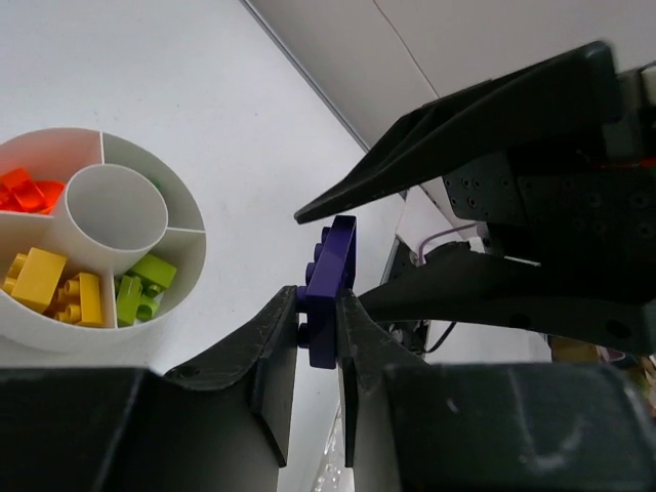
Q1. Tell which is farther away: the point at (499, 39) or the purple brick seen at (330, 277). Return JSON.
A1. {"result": "point at (499, 39)"}

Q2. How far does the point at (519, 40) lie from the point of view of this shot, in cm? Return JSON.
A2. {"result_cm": 64.0}

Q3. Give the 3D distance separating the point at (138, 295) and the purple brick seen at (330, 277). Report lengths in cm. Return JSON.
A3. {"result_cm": 20.9}

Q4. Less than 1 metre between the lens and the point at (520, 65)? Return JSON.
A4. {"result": true}

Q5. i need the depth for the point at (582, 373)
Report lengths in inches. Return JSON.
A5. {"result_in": 1.3}

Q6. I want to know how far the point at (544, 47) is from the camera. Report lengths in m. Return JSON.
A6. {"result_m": 0.637}

